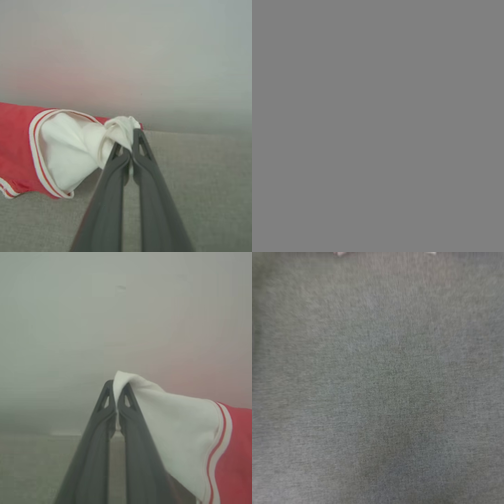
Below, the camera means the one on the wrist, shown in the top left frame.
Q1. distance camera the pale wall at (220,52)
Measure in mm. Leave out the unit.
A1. 293

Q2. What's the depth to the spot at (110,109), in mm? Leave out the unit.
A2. 417

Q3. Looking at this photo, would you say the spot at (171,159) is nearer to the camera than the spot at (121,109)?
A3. Yes

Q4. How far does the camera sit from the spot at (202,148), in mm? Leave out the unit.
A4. 242

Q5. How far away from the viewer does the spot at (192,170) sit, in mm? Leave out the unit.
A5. 217

